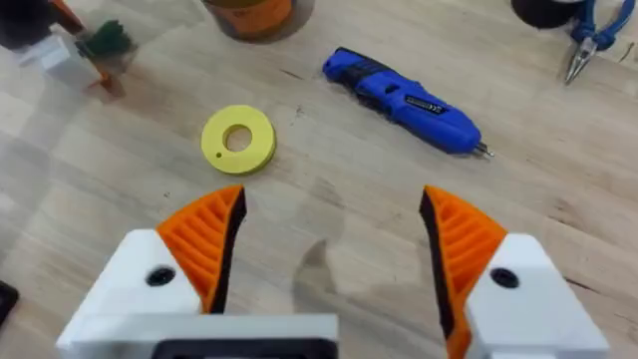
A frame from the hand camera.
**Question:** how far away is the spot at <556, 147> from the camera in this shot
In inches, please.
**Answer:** approximately 17.6in

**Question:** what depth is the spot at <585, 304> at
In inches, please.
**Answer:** approximately 15.7in

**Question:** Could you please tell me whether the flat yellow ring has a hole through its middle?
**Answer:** Yes, it has a hole in its middle.

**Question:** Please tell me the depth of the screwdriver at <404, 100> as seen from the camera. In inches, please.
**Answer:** approximately 16.8in

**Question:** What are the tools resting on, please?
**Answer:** A light wooden surface.

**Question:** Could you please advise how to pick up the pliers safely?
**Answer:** Hold them by the handles.

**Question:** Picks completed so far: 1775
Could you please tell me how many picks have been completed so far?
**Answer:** 1775 picks

